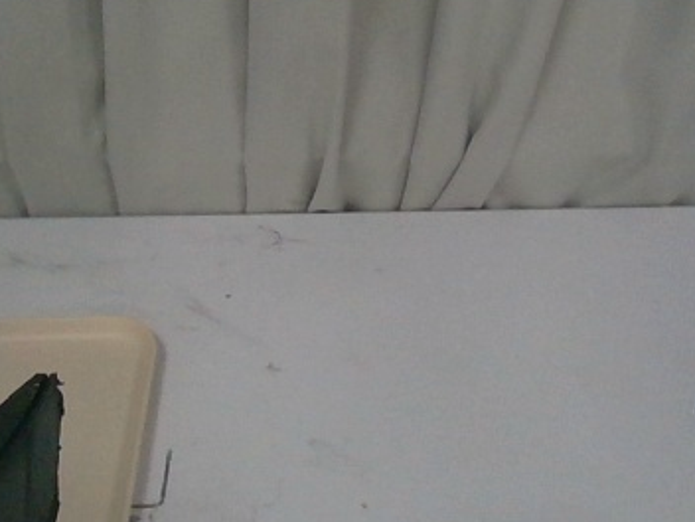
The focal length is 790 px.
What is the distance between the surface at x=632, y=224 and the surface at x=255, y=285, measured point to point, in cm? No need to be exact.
30 centimeters.
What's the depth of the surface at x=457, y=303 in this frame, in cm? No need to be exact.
54 centimeters.
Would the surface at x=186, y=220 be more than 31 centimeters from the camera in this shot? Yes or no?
Yes.
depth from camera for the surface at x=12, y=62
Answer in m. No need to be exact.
0.51 meters.
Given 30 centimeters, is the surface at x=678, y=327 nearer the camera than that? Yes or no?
No.
